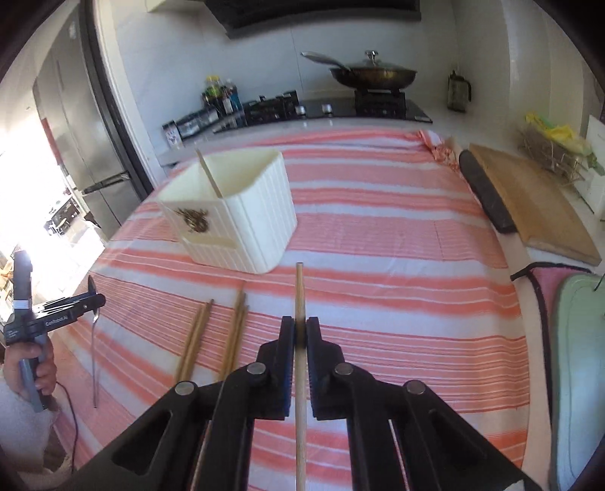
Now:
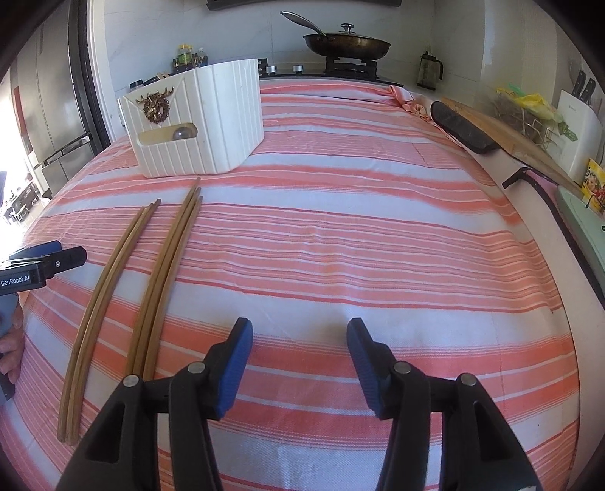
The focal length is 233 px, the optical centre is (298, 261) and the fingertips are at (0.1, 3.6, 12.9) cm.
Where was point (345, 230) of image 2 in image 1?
[354, 347]
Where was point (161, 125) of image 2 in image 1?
[202, 234]
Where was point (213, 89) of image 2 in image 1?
[245, 217]
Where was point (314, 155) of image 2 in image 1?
[340, 255]
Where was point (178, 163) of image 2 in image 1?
[222, 259]
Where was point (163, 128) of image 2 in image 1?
[205, 236]
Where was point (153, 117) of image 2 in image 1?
[194, 227]
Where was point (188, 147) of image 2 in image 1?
[229, 252]
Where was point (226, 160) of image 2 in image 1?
[263, 262]
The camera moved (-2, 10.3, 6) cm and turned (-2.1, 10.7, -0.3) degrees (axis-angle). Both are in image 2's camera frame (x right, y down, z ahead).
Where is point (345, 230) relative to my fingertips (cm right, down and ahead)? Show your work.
Same point in image 1: (354, 347)
Lens distortion: too large to triangulate
Estimated depth ≈ 17.1 cm
Right of the camera = (x - centre x) * depth / focal length = (345 - 298) * 17.1 / 233 = 3.4 cm
Down from the camera = (y - centre y) * depth / focal length = (230 - 261) * 17.1 / 233 = -2.3 cm
From the fingertips = (right, down, depth) - fingertips = (3.4, -2.3, 17.1) - (0.1, 3.6, 12.9) = (3.3, -5.9, 4.2) cm
Between the fingers? no
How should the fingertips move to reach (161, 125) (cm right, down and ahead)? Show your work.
Same point in image 1: (202, 234)
Lens distortion: too large to triangulate
Estimated depth ≈ 18.8 cm
Right of the camera ≈ -14.9 cm
Down from the camera ≈ -14.8 cm
From the fingertips = (right, down, depth) - fingertips = (-14.9, -14.8, 18.8) - (0.1, 3.6, 12.9) = (-15.0, -18.4, 5.9) cm
Between the fingers? no
